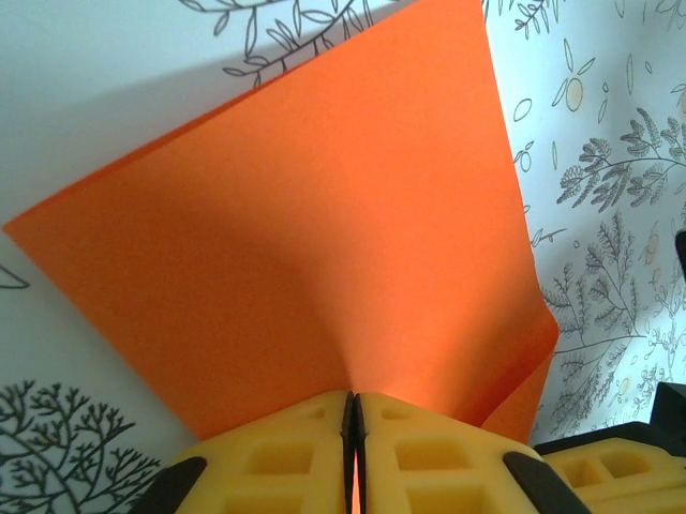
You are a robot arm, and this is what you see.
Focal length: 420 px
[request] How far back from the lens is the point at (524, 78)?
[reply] 10.7 cm
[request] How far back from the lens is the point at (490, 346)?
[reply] 12.4 cm
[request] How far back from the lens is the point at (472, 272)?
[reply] 11.1 cm
